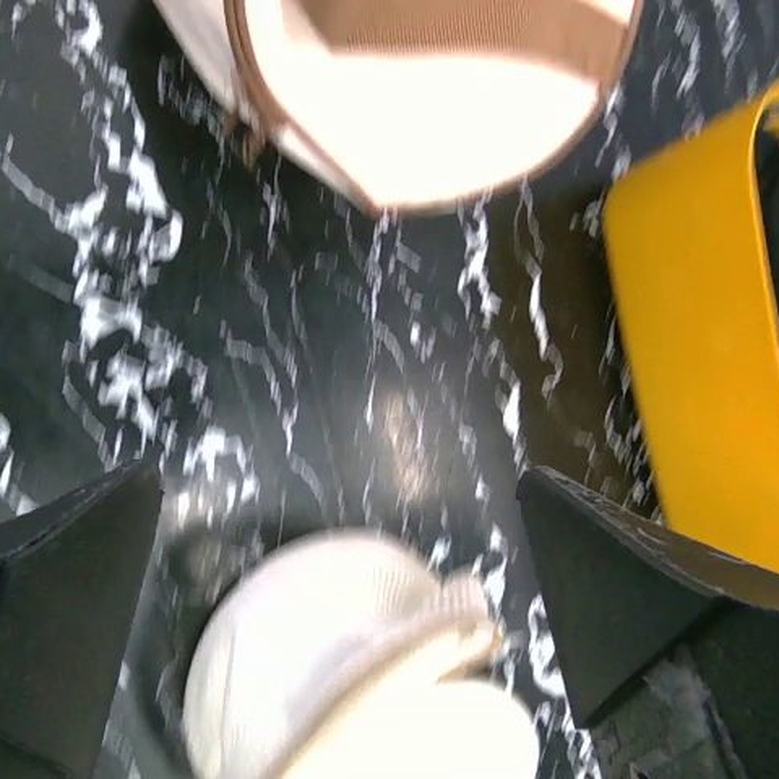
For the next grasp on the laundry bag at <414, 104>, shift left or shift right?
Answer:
right
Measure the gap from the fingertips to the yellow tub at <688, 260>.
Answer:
0.308 m
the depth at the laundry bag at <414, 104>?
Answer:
0.233 m
